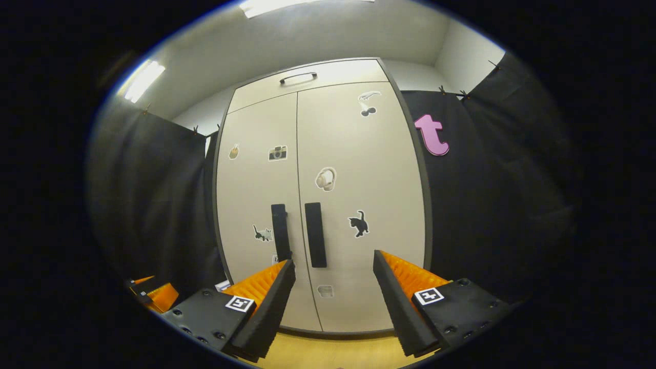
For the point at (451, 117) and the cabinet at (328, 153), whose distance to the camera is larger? The point at (451, 117) is the more distant one.
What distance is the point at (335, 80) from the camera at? Maybe 37.8 centimetres.
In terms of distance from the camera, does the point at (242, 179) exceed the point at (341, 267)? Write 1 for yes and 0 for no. 1
